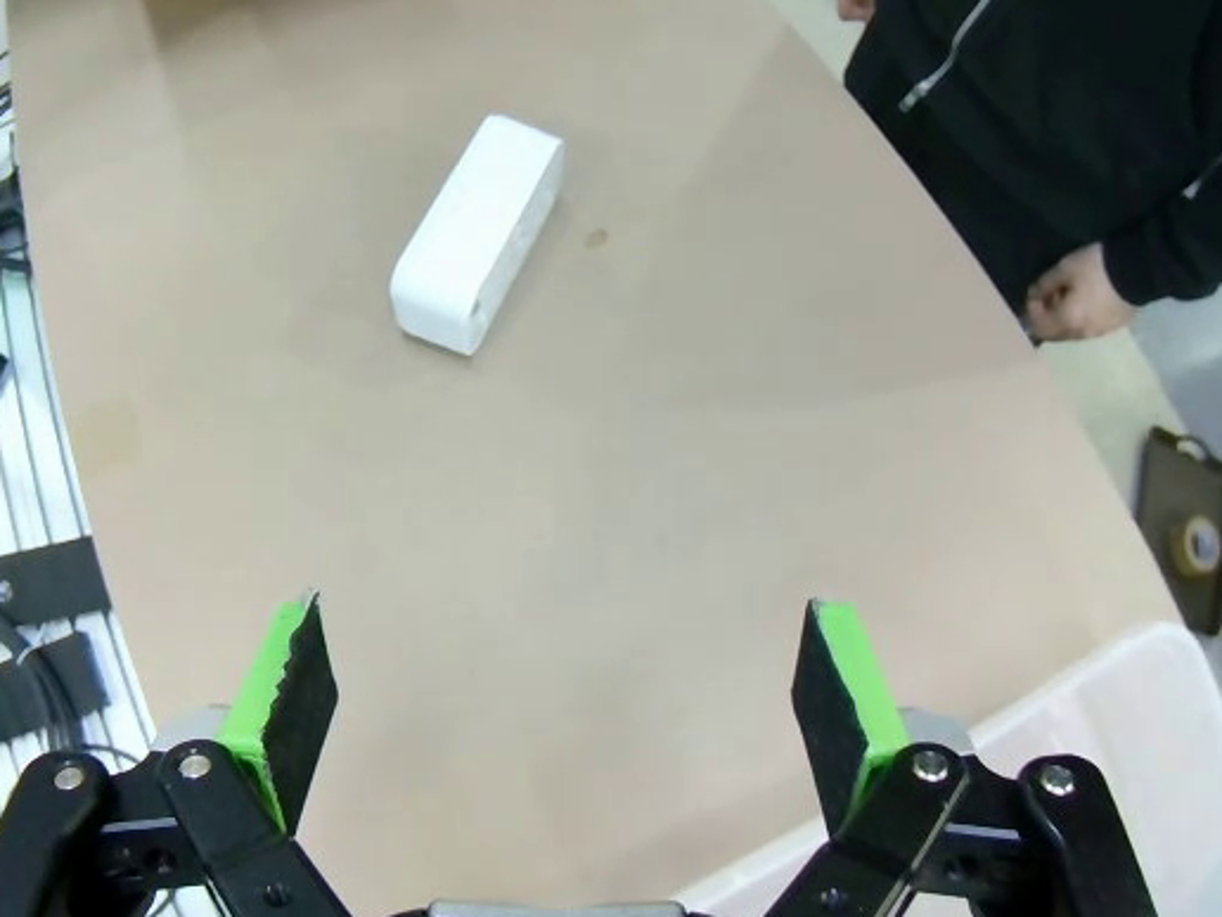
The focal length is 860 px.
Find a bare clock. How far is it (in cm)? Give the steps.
Location: (479, 228)
Opposite edges: (419, 341), (532, 127)
Size in pixels = √((532 − 419)² + (341 − 127)²) = 242 px
True size ≈ 14.0 cm
Distance = focal length × true size / size in pixels = 860 × 14.0 / 242 = 49.8 cm
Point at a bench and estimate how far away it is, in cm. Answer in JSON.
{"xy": [706, 451], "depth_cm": 48.6}
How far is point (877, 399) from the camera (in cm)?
49.9
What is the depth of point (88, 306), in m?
0.522
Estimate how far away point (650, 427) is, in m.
0.492
